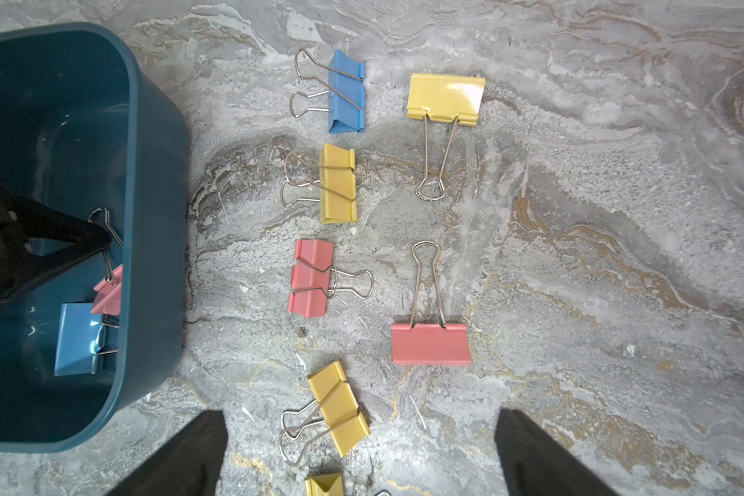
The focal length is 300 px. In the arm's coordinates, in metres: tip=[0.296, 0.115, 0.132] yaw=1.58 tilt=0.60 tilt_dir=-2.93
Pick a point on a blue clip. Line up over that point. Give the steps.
Blue clip: pixel (78, 338)
Spot straight below the gripper: (388, 353)
Gap right in the image ~ -0.236 m
Gap up in the image ~ 0.006 m
Image right, in the arm's axes = (cos(yaw), sin(yaw)) = (cos(1.58), sin(1.58)) = (-0.009, 1.000)
Image up, in the arm's axes = (-sin(yaw), cos(yaw)) = (-1.000, -0.009)
Move = gap right * image right + gap up * image up = -0.236 * (-0.009, 1.000) + 0.006 * (-1.000, -0.009) = (-0.004, -0.236) m
New position = tip + move = (0.296, 0.115) + (-0.004, -0.236) = (0.292, -0.121) m
Distance to move = sqrt((-0.004)**2 + (-0.236)**2) = 0.236 m
Lined up to begin with (within 0.02 m)? 0.236 >= 0.02, so no
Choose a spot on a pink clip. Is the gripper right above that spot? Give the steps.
Pink clip: pixel (108, 292)
Spot straight below the gripper: (388, 353)
Gap right in the image ~ -0.215 m
Gap up in the image ~ 0.039 m
Image right, in the arm's axes = (cos(yaw), sin(yaw)) = (cos(1.58), sin(1.58)) = (-0.009, 1.000)
Image up, in the arm's axes = (-sin(yaw), cos(yaw)) = (-1.000, -0.009)
Move = gap right * image right + gap up * image up = -0.215 * (-0.009, 1.000) + 0.039 * (-1.000, -0.009) = (-0.037, -0.215) m
New position = tip + move = (0.296, 0.115) + (-0.037, -0.215) = (0.259, -0.100) m
Distance to move = sqrt((-0.037)**2 + (-0.215)**2) = 0.218 m
Lined up (within 0.02 m)? 0.218 >= 0.02, so no
